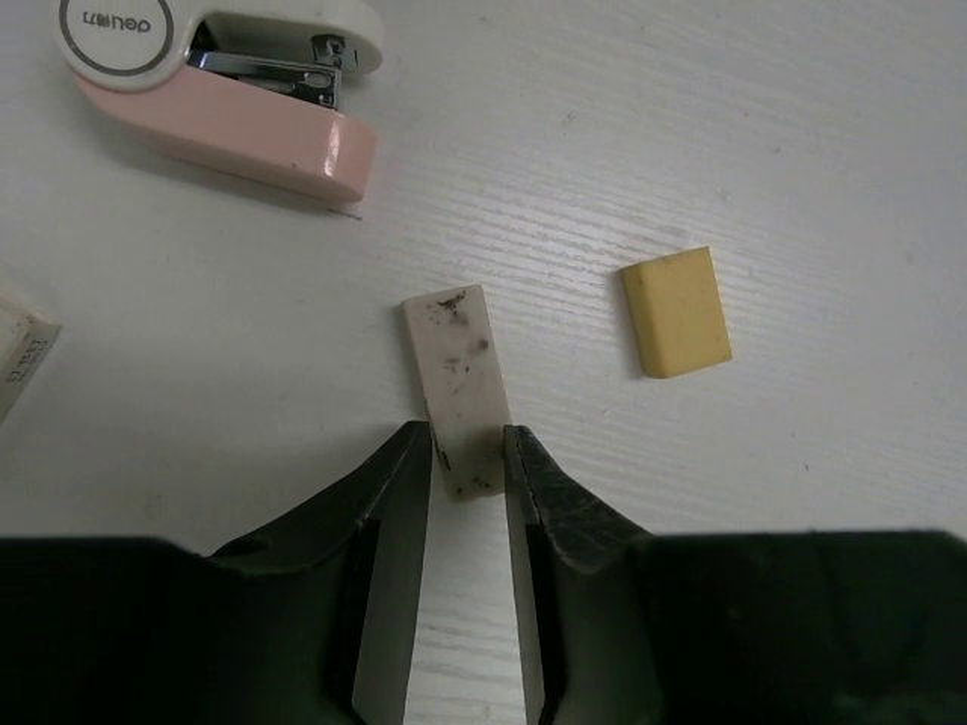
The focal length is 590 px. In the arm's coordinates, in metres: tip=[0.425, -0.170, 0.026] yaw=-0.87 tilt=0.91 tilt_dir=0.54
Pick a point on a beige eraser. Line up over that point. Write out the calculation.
Beige eraser: pixel (673, 290)
Where the gripper would land: (462, 434)
Offset right in the image ≈ 0.056 m
Offset up in the image ≈ 0.037 m
Image right, in the arm's axes = (cos(yaw), sin(yaw)) = (cos(-0.87), sin(-0.87)) = (0.645, -0.764)
Image up, in the arm's axes = (-sin(yaw), cos(yaw)) = (0.764, 0.645)
Move = offset right * image right + offset up * image up = 0.056 * (0.645, -0.764) + 0.037 * (0.764, 0.645) = (0.064, -0.019) m
Goal = tip + move = (0.425, -0.170) + (0.064, -0.019) = (0.489, -0.189) m
Distance to move = sqrt(0.064^2 + (-0.019)^2) = 0.067 m
Lined up before the move (within 0.02 m)? 0.067 >= 0.02, so no
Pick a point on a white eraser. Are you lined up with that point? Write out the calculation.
White eraser: pixel (447, 323)
Where the gripper would land: (462, 434)
Offset right in the image ≈ -0.004 m
Offset up in the image ≈ 0.028 m
Image right, in the arm's axes = (cos(yaw), sin(yaw)) = (cos(-0.87), sin(-0.87)) = (0.645, -0.764)
Image up, in the arm's axes = (-sin(yaw), cos(yaw)) = (0.764, 0.645)
Move = offset right * image right + offset up * image up = -0.004 * (0.645, -0.764) + 0.028 * (0.764, 0.645) = (0.019, 0.021) m
Goal = tip + move = (0.425, -0.170) + (0.019, 0.021) = (0.444, -0.149) m
Distance to move = sqrt(0.019^2 + 0.021^2) = 0.028 m
Lined up (within 0.02 m)? 0.028 >= 0.02, so no
